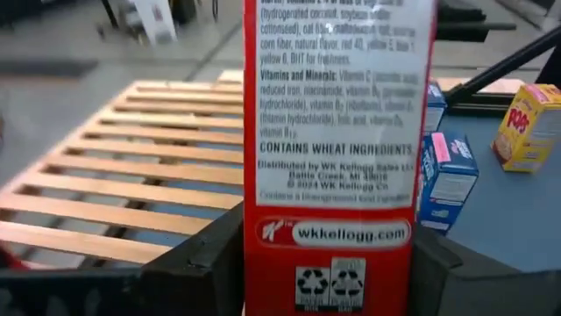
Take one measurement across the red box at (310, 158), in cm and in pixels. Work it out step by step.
True size ≈ 4.2 cm
Opposite edges: (244, 158), (420, 158)
Apparent size = 420 − 244 = 176 px
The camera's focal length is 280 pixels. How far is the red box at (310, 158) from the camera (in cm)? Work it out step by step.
Distance = focal length × true size ÷ apparent size = 280 × 4.2 ÷ 176 = 6.7 cm
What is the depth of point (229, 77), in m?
0.739
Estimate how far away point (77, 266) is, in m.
0.196
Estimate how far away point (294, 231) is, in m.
0.070
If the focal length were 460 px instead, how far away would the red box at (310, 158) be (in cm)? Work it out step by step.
Distance = focal length × true size ÷ apparent size = 460 × 4.2 ÷ 176 = 11.0 cm
